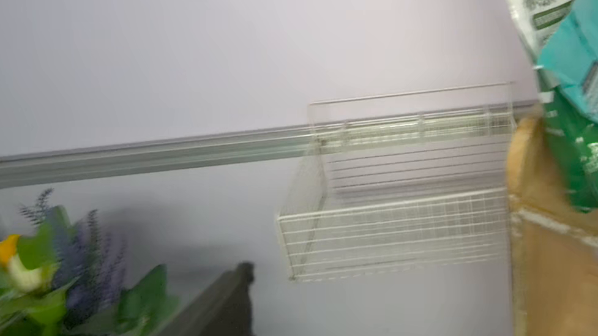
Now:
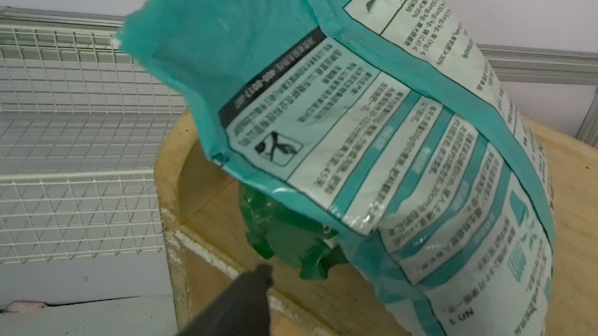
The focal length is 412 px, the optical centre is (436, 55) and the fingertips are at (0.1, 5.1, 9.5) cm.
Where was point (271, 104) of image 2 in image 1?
[594, 94]
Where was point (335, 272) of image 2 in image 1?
out of view
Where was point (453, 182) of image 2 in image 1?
out of view
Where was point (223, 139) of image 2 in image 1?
[586, 107]
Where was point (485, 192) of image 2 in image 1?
out of view
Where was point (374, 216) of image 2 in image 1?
out of view
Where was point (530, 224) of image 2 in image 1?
out of view
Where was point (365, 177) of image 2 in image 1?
out of view
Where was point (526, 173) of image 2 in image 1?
out of view
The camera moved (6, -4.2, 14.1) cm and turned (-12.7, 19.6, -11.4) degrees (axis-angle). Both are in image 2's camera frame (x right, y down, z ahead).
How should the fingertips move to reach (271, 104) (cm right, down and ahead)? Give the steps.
Same point in image 1: (594, 94)
Lens distortion: small
Corrected for the turn = (594, 94) rotated by (12.7, -19.6, 11.4) degrees = (445, 17)
Parallax in x = 445 − 271 = 174 px
Pixels from centre = 445 − 436 = 9 px
Depth = (focal length × move right − pixels from centre × move ahead) / parallax = (412 × 6 − 9 × 14.1) / 174 = (2472 − 126.9) / 174 = 2345.1 / 174 = 13.5 cm
Right of the camera = (x − centre x) × depth / focal length = (271 − 436) × 13.5 / 412 = -5.4 cm
Down from the camera = (y − centre y) × depth / focal length = (104 − 55) × 13.5 / 412 = 1.6 cm
Offset = (right, down, depth) − fingertips = (-5.4, 1.6, 13.5) − (0.1, 5.1, 9.5) = (-5.5, -3.5, 4.0) cm
Is that point where the fingertips would close? no
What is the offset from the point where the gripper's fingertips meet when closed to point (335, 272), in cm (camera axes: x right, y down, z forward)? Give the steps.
Same point in image 1: out of view, so can't triangulate
Depth by eye ≈ 19.5 cm
Right of the camera ≈ -4.8 cm
Down from the camera ≈ 9.6 cm
Offset = (right, down, depth) − fingertips = (-4.8, 9.6, 19.5) − (0.1, 5.1, 9.5) = (-4.9, 4.5, 10.0) cm
Is that point where the fingertips would close? no
